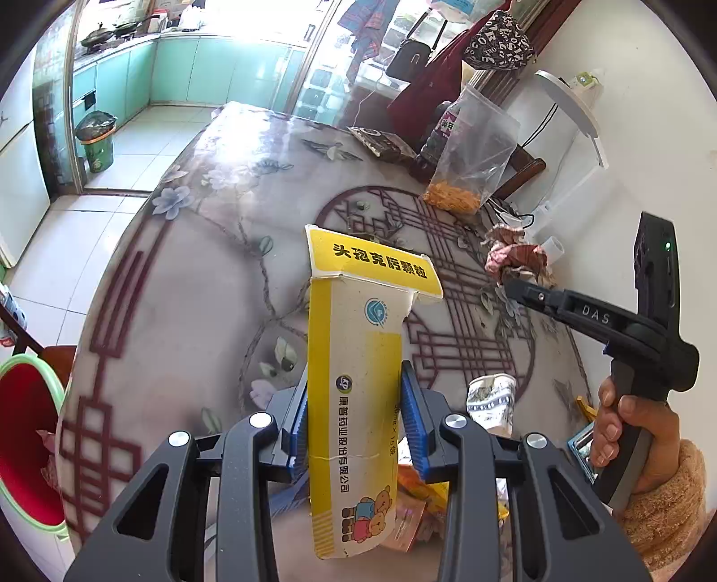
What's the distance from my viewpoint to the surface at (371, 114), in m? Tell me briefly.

Roughly 0.934 m.

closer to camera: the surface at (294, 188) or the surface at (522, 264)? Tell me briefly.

Should be the surface at (522, 264).

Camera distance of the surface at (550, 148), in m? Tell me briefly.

Roughly 0.615 m from the viewpoint.

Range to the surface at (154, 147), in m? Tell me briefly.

The camera is 1.278 m from the surface at (154, 147).

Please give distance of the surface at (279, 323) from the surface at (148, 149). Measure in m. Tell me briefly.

Just about 1.990 m.

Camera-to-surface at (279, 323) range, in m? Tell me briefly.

Maybe 0.264 m.

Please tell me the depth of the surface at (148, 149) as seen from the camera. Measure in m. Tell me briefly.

About 1.250 m.

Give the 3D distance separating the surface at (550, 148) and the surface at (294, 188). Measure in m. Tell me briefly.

Just about 0.805 m.

